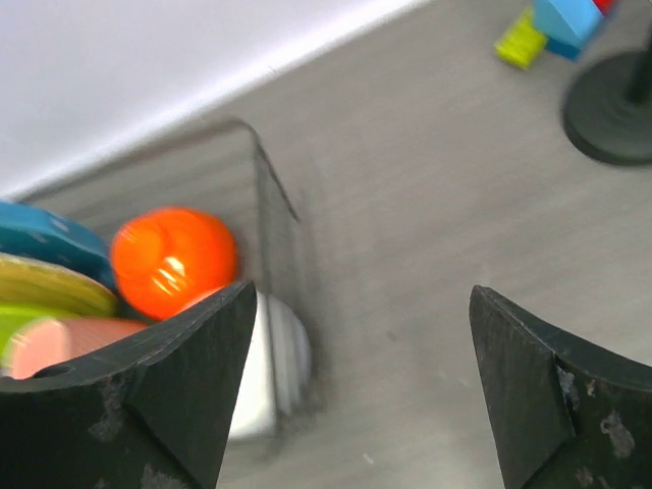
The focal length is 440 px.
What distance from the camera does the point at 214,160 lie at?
500 millimetres

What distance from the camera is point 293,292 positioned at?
1.334 feet

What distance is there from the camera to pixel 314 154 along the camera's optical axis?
17.80 inches

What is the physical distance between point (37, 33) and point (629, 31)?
55.5 cm

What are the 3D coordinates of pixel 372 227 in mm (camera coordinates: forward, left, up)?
(399, -43, 15)

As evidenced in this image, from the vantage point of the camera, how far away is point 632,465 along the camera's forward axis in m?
0.057

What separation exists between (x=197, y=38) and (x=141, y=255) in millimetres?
255

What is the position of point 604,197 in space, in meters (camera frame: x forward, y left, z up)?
(0.332, -0.224, 0.038)

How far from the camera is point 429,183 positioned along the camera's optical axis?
1.289ft

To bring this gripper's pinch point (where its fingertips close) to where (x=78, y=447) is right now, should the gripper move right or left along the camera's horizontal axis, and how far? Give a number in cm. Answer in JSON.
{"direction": "left", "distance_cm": 4.6}

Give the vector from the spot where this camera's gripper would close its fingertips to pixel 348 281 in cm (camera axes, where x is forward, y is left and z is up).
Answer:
(24.1, -1.0, -1.6)

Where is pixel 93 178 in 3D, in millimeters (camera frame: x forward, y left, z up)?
(563, 281, 80)

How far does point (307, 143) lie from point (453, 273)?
207 mm

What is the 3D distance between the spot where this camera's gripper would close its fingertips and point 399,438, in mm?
228

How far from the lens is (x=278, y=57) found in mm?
519

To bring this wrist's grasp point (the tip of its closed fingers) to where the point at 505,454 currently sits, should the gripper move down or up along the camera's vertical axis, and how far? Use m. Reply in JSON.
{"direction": "down", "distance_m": 0.036}

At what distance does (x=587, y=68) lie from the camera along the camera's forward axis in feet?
1.190

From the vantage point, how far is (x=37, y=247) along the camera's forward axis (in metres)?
0.366

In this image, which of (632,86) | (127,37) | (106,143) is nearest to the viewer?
(632,86)

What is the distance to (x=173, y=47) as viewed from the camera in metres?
0.490

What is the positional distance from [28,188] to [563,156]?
637 millimetres

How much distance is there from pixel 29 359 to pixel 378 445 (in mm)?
255

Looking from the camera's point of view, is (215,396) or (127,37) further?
(127,37)

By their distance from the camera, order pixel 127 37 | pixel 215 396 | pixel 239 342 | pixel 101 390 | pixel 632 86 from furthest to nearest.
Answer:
1. pixel 127 37
2. pixel 632 86
3. pixel 239 342
4. pixel 215 396
5. pixel 101 390

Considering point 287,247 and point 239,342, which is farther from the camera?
point 287,247

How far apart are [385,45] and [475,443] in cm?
39.5

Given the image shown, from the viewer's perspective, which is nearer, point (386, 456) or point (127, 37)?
point (386, 456)
